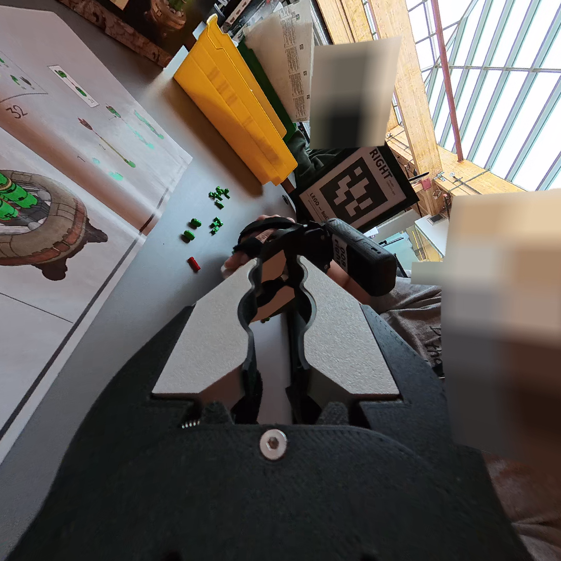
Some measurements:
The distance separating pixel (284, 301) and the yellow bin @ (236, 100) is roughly 427 mm.
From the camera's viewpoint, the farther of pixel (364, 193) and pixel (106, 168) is pixel (364, 193).
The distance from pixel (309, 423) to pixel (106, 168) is 324 mm.
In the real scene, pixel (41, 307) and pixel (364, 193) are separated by 762 mm, point to point.
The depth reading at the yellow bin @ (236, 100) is 454 mm.
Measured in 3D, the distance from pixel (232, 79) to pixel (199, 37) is 69 mm.
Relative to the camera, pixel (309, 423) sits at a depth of 270 mm.
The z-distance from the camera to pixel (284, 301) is 262 mm.
